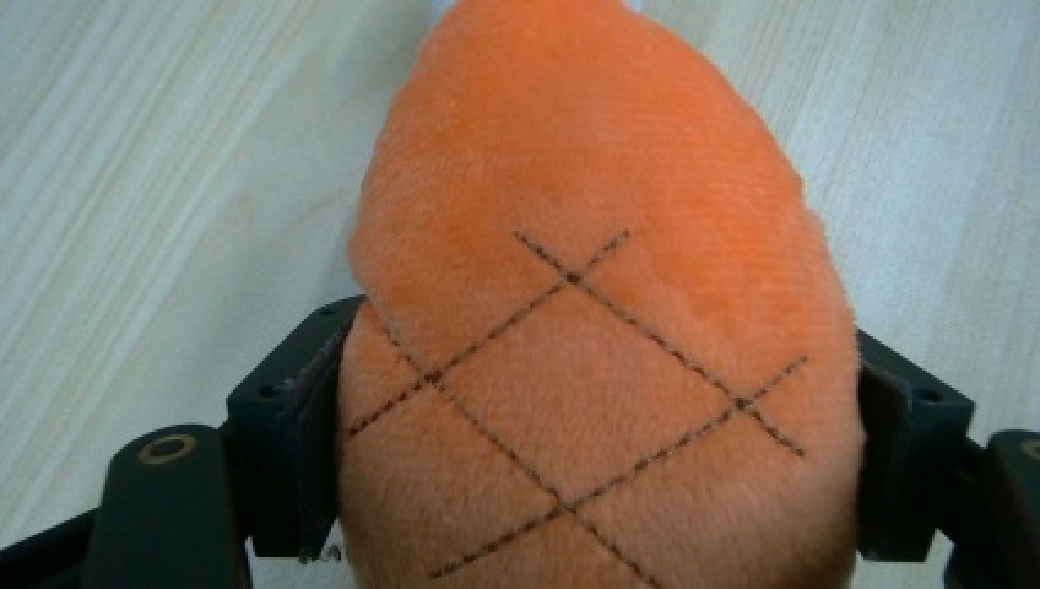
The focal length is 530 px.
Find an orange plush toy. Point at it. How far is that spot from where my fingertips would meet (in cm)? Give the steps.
Where the fingertips would meet: pixel (568, 325), depth: about 11.2 cm
Orange plush toy: pixel (602, 433), depth: about 5.9 cm
Ahead = object depth - fingertip depth = 5.9 - 11.2 = -5.3 cm
Right of the fingertips: about -0.1 cm
Down from the fingertips: about 0.9 cm
Total distance = sqrt(ahead^2 + right^2 + down^2) = sqrt((-5.3)^2 + (-0.1)^2 + 0.9^2) = 5.4 cm
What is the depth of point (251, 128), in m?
0.127
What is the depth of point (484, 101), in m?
0.068
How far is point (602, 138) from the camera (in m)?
0.065
